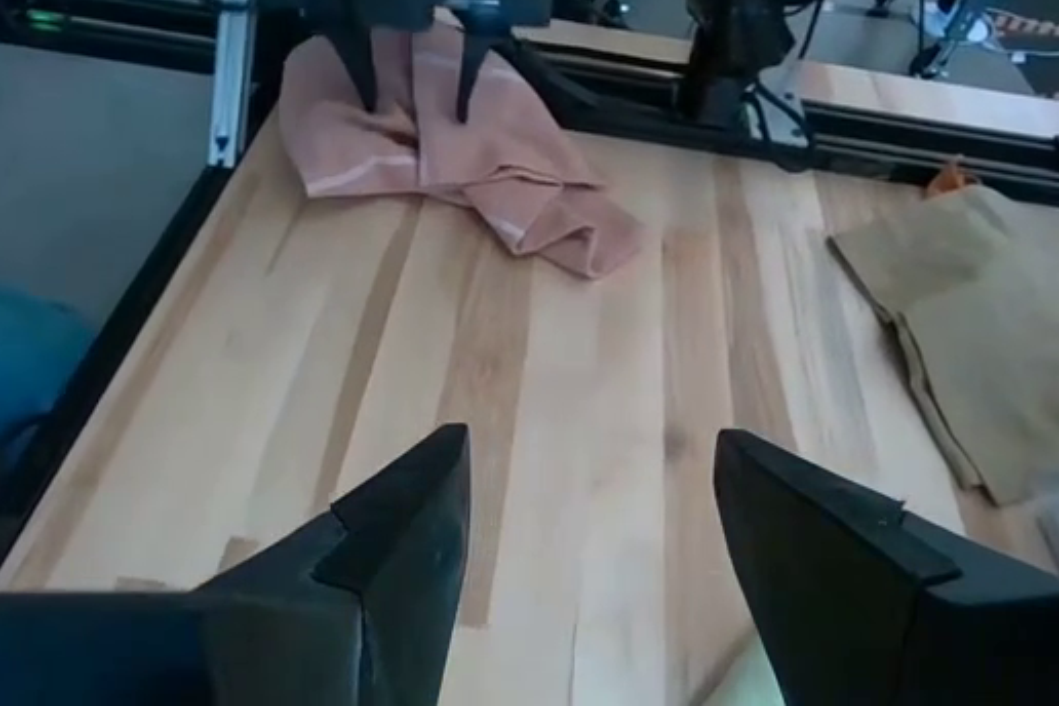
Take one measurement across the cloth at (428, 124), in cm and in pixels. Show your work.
Actual size ~ 24.1 cm
Edges: (285, 83), (596, 174)
Apparent size = sqrt((596 - 285)**2 + (174 - 83)**2) = 324 px
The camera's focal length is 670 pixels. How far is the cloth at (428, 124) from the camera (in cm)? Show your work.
Distance = focal length * actual size / apparent size = 670 * 24.1 / 324 = 49.8 cm
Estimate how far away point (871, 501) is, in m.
0.08
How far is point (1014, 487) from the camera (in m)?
0.39
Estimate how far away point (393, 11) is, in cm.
36.6
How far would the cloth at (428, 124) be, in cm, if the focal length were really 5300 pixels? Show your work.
Distance = focal length * actual size / apparent size = 5300 * 24.1 / 324 = 394.2 cm
